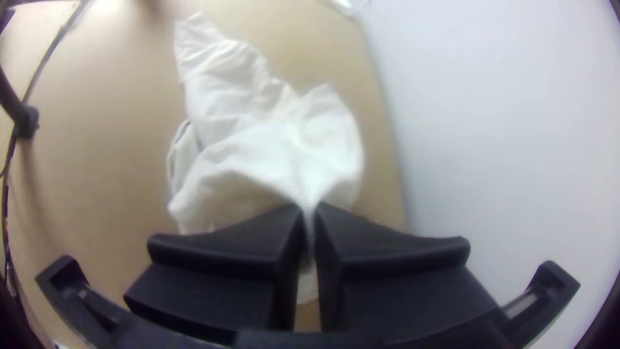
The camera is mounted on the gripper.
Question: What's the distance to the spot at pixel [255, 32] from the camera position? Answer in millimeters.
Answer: ~391 millimeters

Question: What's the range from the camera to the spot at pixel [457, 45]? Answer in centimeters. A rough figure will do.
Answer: ~58 centimeters

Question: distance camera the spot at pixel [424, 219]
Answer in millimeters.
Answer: ~589 millimeters

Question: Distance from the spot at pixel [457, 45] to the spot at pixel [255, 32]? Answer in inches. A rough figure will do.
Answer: ~26 inches

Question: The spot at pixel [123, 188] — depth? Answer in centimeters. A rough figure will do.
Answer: ~18 centimeters

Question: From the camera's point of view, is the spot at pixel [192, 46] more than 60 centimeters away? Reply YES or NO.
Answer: NO

